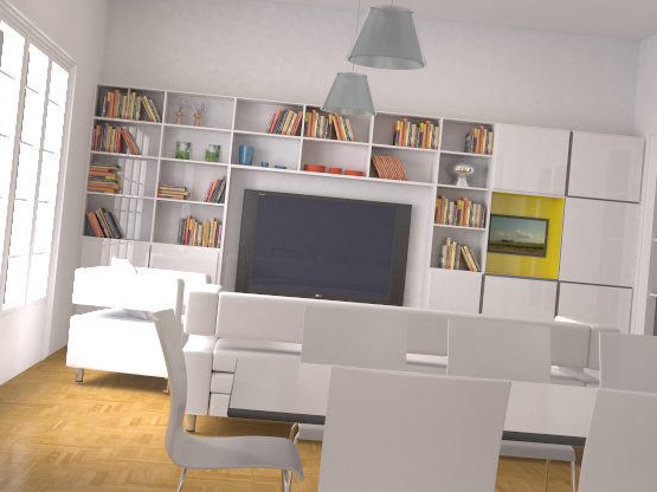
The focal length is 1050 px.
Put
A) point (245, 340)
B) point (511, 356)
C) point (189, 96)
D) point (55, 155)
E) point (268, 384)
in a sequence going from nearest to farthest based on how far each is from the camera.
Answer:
point (268, 384) → point (511, 356) → point (245, 340) → point (55, 155) → point (189, 96)

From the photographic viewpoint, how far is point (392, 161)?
10.2 metres

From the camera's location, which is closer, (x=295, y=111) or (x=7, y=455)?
(x=7, y=455)

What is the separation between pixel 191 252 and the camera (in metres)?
10.0

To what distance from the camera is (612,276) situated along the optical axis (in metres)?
10.3

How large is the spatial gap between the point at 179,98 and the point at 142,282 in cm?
322

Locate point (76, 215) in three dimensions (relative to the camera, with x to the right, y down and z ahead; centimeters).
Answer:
(-231, -28, 961)

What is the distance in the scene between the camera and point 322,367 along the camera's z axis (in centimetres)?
427

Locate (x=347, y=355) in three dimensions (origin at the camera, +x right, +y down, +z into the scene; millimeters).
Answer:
(85, 490, 4744)

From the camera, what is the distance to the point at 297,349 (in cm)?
654

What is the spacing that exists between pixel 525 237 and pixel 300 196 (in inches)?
90.1

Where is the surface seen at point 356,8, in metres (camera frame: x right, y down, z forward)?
(0.28, -2.35, 10.31)

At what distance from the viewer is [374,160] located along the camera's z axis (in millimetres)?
10175

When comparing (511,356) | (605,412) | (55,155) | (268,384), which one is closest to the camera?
(605,412)

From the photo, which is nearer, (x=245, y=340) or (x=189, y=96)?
(x=245, y=340)

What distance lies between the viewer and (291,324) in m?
6.26

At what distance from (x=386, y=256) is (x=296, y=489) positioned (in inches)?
209

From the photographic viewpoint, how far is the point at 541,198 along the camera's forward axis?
34.5 feet

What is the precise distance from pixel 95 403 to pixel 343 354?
2.79m

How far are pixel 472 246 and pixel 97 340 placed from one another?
4297mm

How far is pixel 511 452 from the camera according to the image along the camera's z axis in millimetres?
4314

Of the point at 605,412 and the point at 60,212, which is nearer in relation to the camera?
the point at 605,412

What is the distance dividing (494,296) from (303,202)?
206cm
